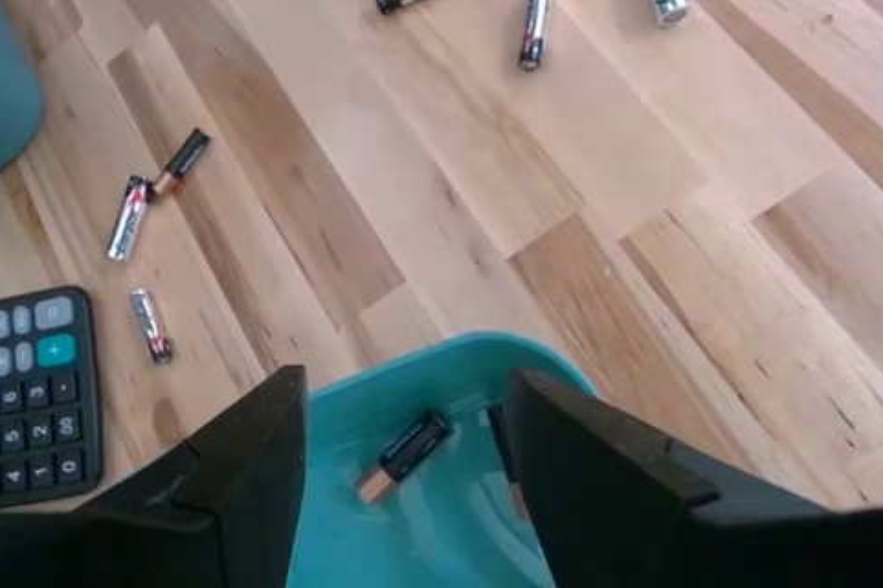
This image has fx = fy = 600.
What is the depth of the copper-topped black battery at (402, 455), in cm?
27.3
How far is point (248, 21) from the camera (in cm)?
34.9
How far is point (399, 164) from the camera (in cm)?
30.5
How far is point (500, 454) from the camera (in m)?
0.257
